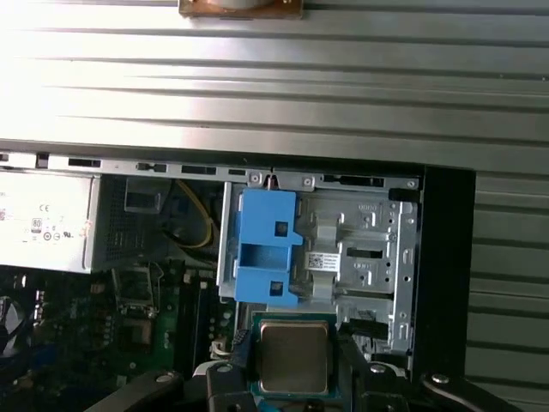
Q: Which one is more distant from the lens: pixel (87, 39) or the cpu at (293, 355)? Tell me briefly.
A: Looks like pixel (87, 39).
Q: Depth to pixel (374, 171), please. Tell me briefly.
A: 24.3 cm.
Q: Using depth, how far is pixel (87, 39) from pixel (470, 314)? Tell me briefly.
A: They're about 59.9 cm apart.
